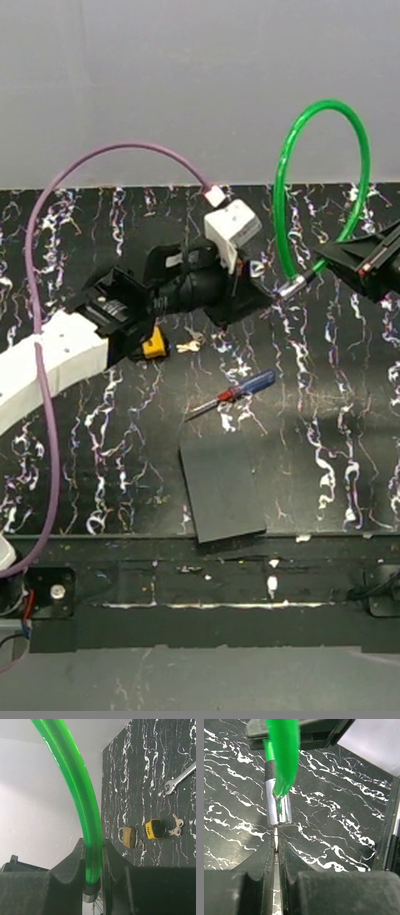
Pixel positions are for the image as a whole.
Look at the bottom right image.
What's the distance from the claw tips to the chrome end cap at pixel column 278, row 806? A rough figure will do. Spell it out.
one inch
